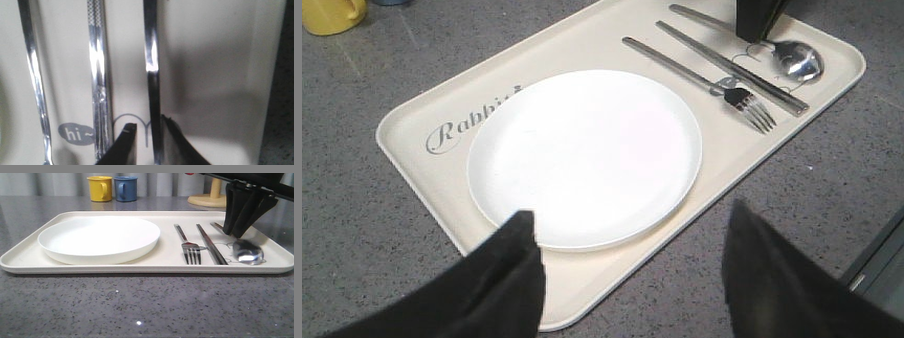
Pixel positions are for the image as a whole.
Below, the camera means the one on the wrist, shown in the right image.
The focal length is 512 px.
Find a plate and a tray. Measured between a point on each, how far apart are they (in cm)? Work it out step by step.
Plate: pixel (584, 158), depth ≈ 41.3 cm
Tray: pixel (427, 169), depth ≈ 42.1 cm
Difference across the image ≈ 12.9 cm
Depth difference = 42.1 - 41.3 = 0.8 cm
Straight-line distance = √(difference across the image² + depth difference²) = √(12.9² + 0.8²) = 12.9 cm
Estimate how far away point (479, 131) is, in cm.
41.8
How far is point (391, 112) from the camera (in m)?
0.46
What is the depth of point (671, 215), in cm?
37.3
